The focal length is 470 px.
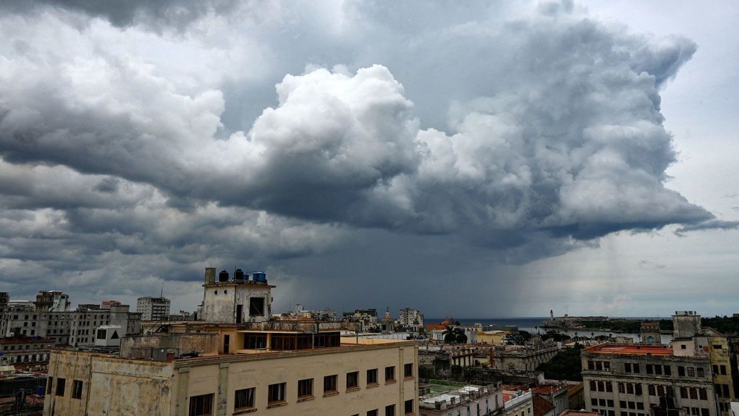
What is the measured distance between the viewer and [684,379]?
77750 mm

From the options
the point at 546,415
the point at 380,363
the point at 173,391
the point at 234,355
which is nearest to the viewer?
the point at 173,391

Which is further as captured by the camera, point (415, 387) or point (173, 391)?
point (415, 387)

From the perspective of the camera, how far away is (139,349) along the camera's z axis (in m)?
33.4

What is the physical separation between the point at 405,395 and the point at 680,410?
26.7 m

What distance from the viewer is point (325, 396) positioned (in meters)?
37.4

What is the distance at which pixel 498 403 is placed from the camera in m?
60.5

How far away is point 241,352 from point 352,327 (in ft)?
90.9

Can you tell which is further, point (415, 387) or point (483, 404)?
point (483, 404)

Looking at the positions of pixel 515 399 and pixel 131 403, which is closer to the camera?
pixel 131 403

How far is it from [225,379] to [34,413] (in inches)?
864

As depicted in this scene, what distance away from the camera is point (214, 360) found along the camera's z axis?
29719 mm

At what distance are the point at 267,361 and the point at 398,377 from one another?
55.0ft

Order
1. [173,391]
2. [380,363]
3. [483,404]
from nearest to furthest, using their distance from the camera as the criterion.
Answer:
[173,391], [380,363], [483,404]

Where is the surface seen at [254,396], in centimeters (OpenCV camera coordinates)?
(-801, 1313, 3244)

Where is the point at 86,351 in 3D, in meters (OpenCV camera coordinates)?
(-21.24, 10.81, 34.97)

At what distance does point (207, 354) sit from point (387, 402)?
17258 millimetres

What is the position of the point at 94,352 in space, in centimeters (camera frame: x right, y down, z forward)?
(-2074, 1089, 3506)

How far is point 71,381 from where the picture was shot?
1307 inches

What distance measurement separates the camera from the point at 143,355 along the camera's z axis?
3281 cm

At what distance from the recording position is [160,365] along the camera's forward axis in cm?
2811

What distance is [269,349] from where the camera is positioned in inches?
1570

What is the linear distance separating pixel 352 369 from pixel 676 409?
30501 millimetres
